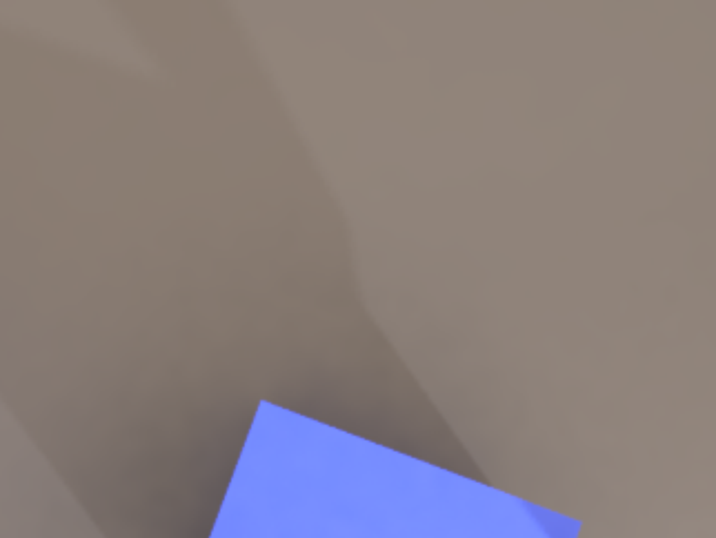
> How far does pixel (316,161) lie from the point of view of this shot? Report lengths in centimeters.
roughly 17.6 centimeters
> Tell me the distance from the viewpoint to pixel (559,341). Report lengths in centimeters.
roughly 17.5 centimeters
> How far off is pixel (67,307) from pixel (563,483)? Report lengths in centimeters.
roughly 10.3 centimeters
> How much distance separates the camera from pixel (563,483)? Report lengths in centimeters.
roughly 17.1 centimeters
